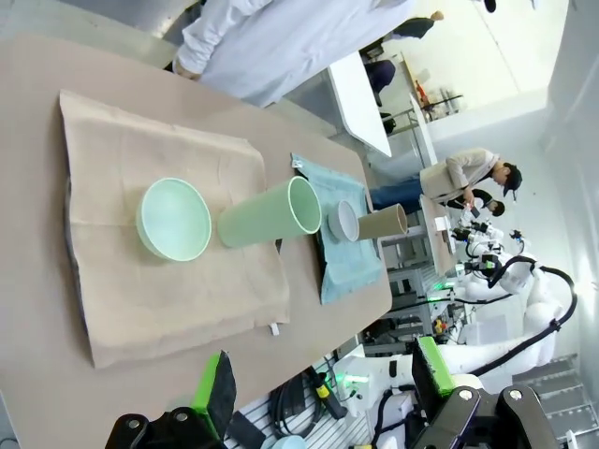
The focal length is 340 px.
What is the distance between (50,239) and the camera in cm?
32.3

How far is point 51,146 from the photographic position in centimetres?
34.0

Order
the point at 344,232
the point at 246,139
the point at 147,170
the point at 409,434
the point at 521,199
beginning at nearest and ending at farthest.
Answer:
the point at 147,170 < the point at 246,139 < the point at 344,232 < the point at 409,434 < the point at 521,199

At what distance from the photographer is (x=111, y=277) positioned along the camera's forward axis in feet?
1.235

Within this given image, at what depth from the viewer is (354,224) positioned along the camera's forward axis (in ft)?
3.041

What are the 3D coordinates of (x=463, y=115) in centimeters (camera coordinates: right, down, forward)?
(249.5, -173.3, 454.9)

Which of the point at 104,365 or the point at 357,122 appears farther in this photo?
the point at 357,122

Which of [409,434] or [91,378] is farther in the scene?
[409,434]

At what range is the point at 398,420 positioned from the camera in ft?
7.167

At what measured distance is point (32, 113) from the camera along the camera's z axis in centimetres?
31.9

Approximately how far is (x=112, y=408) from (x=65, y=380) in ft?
0.234

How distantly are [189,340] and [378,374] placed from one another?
0.749 meters

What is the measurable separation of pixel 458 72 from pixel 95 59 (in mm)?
5523

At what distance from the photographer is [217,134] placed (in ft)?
2.035

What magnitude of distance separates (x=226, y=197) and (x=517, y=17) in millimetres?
5494

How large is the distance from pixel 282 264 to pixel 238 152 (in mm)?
244

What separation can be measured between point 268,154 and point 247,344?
0.414 metres

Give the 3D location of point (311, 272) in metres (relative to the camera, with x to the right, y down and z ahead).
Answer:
(0.028, 0.100, 0.789)

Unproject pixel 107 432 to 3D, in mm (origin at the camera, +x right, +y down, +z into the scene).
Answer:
(-234, 248, 315)

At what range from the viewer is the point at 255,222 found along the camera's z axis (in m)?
0.502

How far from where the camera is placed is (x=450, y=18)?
4.217 m

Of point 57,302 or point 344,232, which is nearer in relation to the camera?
point 57,302

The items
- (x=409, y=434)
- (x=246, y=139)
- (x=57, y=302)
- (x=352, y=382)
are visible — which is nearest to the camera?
(x=57, y=302)
